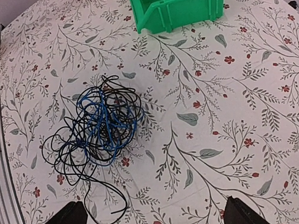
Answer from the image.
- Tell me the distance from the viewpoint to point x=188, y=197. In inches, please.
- 10.1 inches, roughly.
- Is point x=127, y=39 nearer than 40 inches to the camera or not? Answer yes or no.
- yes
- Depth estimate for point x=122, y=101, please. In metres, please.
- Looks like 0.333 metres.
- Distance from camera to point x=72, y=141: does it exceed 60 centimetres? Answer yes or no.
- no
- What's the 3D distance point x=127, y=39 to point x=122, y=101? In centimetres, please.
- Straight line: 13.6 centimetres.
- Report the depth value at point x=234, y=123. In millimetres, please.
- Point x=234, y=123 sits about 277 millimetres away.
